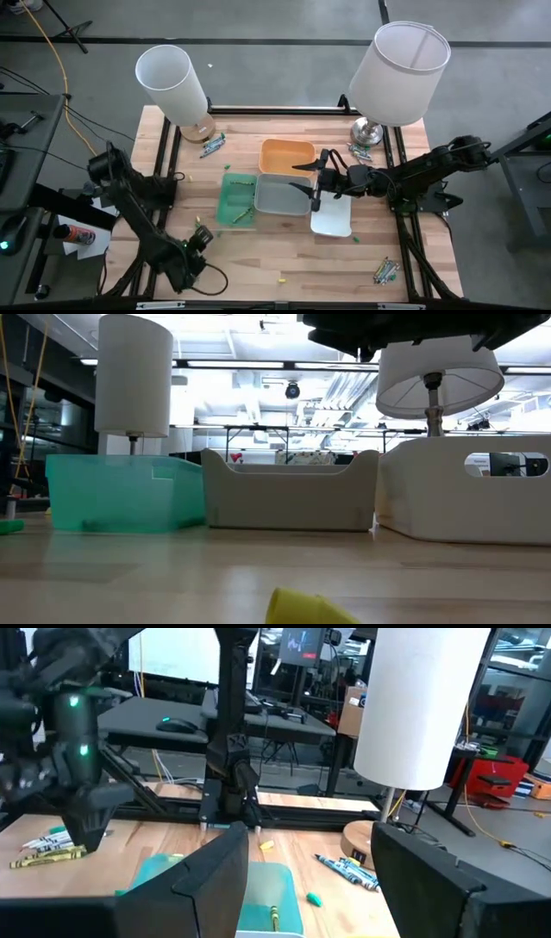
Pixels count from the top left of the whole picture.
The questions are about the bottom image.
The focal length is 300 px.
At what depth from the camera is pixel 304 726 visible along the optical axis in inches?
40.34

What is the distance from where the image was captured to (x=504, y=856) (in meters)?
2.47

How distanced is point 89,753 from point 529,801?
16.966ft

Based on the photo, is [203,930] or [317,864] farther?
[317,864]

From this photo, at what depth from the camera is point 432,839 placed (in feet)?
8.19

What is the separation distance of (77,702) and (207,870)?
15.15 inches

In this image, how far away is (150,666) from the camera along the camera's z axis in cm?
268.1

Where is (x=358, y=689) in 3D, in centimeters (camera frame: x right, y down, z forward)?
(62.6, -70.0, 220.2)

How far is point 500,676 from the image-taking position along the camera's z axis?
387.7 cm

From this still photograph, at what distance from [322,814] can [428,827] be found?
248.6 cm

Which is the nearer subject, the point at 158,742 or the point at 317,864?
the point at 317,864

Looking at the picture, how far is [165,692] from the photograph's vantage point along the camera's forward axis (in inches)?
111.79

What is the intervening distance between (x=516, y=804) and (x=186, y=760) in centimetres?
410.2

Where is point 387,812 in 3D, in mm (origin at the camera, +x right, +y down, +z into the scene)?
(217, 57, 568)

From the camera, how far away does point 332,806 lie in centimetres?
78.1

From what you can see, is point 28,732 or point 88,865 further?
point 88,865

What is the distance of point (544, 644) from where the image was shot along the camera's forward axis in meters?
3.87
